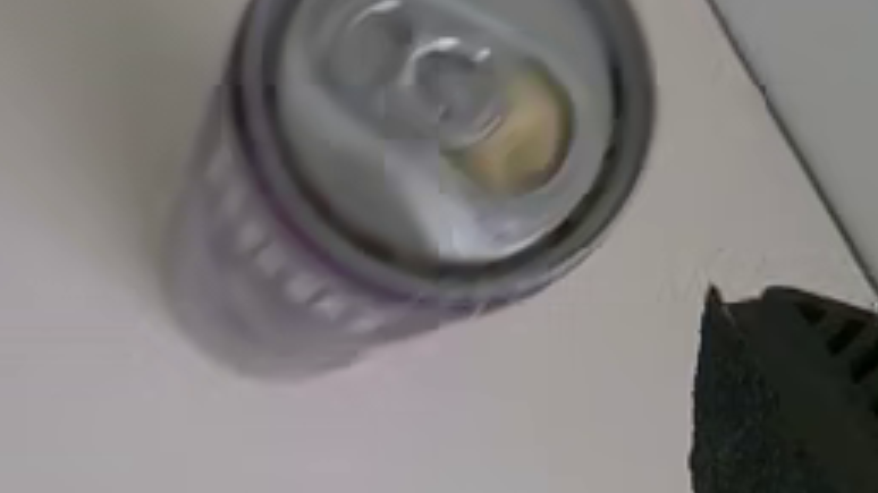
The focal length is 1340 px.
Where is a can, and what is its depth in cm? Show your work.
Pixel: (433, 110)
Edge pixels: (222, 80), (612, 222)
Span in the image = √((612 − 222)² + (222 − 80)²) = 415 px
Actual span ≈ 5.5 cm
Distance from the camera = focal length × actual span / span in the image = 1340 × 5.5 / 415 = 17.8 cm
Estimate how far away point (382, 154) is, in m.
0.173
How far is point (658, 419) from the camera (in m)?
0.324
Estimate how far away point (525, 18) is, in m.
0.174
